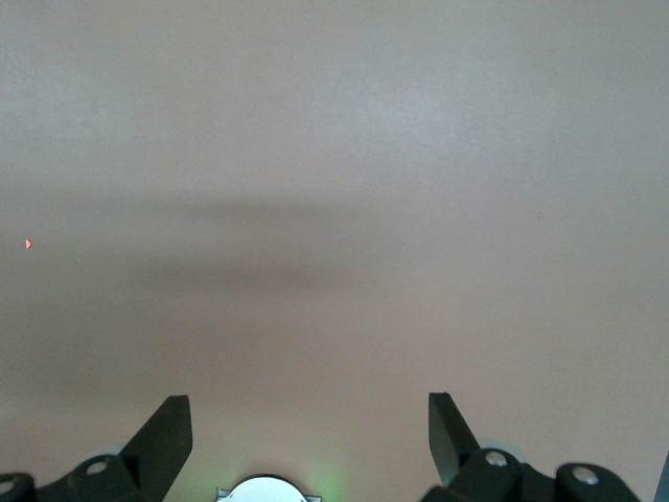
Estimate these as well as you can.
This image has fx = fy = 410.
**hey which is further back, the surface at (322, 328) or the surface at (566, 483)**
surface at (322, 328)

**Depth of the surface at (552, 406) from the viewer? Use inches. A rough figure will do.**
26

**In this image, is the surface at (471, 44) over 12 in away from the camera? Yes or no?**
yes

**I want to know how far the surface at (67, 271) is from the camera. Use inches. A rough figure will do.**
25

